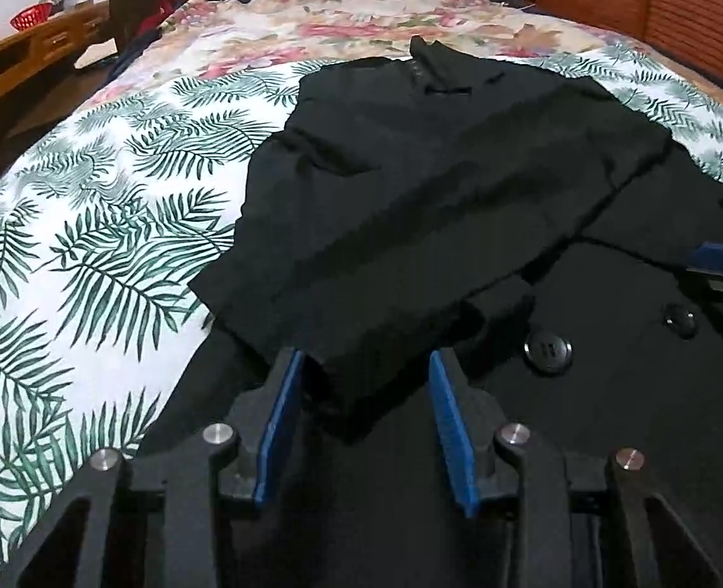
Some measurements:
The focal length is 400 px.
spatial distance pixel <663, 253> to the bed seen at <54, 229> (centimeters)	47
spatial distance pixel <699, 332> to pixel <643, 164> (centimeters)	22
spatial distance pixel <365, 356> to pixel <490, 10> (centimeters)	143
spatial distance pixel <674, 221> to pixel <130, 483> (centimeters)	35
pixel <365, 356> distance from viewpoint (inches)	6
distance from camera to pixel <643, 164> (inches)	11
